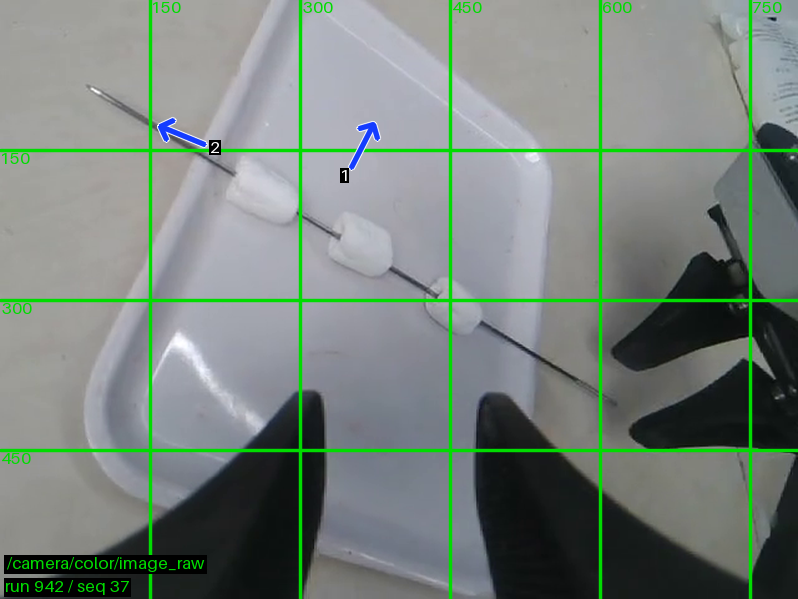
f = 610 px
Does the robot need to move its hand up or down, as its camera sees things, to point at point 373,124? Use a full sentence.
In the wrist camera image, pointing straight at point 373,124 requires the gripper to move up.
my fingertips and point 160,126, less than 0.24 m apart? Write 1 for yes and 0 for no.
1
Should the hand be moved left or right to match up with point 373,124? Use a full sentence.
With respect to the fingers, point 373,124 is located on the left.
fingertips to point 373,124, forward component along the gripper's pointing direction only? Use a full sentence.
Measured along the approach axis, the fingertips are short of point 373,124 by 0.220 m.
